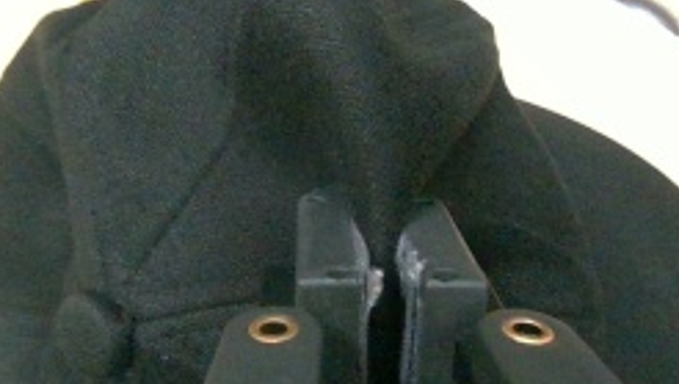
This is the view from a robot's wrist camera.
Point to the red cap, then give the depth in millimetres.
I can't tell, because I don't see any red cap.
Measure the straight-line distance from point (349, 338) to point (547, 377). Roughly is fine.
~26mm
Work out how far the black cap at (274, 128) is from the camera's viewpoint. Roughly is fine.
~120mm
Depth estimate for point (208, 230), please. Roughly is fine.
~117mm
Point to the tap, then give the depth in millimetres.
I don't see the tap anywhere in the frame.
